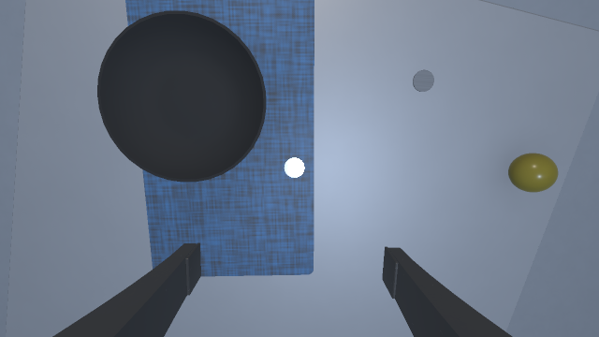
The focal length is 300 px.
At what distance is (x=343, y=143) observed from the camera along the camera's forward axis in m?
0.360

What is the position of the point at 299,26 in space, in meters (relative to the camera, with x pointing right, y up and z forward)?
(0.001, 0.159, 0.334)

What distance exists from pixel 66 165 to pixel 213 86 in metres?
0.203

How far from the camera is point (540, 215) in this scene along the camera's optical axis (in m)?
0.381

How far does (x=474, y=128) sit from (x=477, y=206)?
0.323 ft

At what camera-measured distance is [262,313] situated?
0.398 m

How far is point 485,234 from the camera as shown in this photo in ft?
1.261

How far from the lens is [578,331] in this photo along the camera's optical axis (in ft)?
4.709

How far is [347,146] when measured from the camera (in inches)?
14.20

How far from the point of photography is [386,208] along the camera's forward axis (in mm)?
375

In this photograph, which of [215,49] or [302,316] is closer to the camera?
[215,49]

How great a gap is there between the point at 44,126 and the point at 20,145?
0.126 ft

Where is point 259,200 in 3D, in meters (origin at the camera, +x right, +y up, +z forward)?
(-0.049, -0.040, 0.369)

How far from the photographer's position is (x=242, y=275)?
38.7 centimetres

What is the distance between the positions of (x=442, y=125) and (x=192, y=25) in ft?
0.989

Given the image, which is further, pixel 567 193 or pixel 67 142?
pixel 567 193

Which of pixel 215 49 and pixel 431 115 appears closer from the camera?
pixel 215 49
